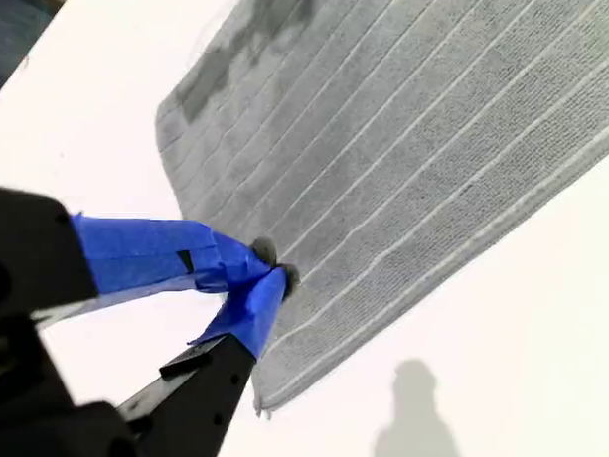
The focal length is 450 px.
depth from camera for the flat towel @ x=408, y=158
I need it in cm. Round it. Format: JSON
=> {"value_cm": 25}
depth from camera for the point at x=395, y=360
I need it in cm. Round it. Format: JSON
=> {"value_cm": 24}
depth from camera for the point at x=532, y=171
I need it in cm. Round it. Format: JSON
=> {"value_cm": 21}
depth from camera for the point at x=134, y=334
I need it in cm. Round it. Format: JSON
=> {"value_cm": 38}
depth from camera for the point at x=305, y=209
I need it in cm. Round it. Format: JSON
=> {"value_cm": 29}
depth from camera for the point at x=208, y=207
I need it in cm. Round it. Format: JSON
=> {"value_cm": 36}
